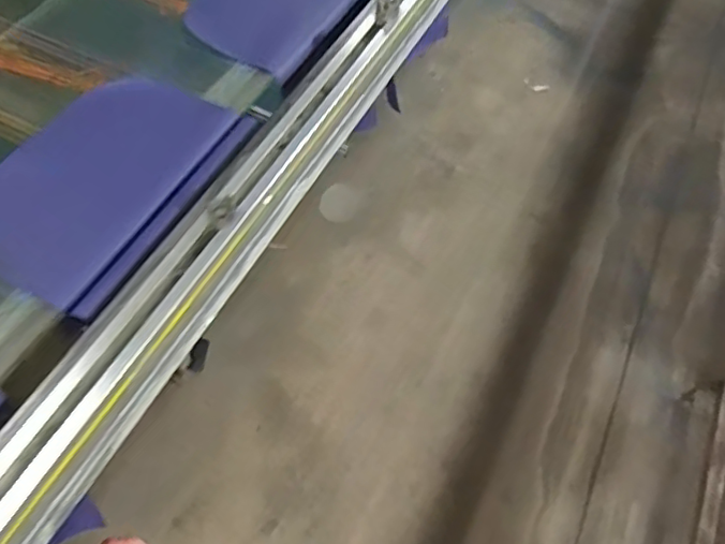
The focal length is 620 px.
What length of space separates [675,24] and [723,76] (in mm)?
262

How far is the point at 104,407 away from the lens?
60.0cm

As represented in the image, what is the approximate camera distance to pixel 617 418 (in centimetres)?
144.3

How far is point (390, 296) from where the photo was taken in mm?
1558

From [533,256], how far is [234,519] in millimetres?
984

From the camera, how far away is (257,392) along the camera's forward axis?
1.402 metres

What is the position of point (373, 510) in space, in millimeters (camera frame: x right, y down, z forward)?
(20, 490, 1272)

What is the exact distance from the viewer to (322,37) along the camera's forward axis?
97.9 centimetres

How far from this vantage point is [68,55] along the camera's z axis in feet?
2.947

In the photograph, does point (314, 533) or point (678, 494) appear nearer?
point (314, 533)

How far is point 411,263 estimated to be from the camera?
161.9 cm

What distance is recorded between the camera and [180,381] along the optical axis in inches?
54.16

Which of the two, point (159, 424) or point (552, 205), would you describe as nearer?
point (159, 424)

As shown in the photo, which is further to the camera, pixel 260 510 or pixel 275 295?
pixel 275 295

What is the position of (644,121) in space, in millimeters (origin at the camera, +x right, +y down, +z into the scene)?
(834, -446, 1989)

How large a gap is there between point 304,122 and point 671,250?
1.235 metres

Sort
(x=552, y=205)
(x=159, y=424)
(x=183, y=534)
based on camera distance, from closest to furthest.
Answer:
(x=183, y=534) < (x=159, y=424) < (x=552, y=205)

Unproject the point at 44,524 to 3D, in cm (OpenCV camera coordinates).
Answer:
(-29.9, 23.7, 55.0)

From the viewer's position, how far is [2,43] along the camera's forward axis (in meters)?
0.904

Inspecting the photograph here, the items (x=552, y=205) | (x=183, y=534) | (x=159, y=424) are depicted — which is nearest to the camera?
(x=183, y=534)

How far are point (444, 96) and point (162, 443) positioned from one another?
1.377 meters

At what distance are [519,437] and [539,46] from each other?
4.215 ft

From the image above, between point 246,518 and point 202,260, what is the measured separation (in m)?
0.741
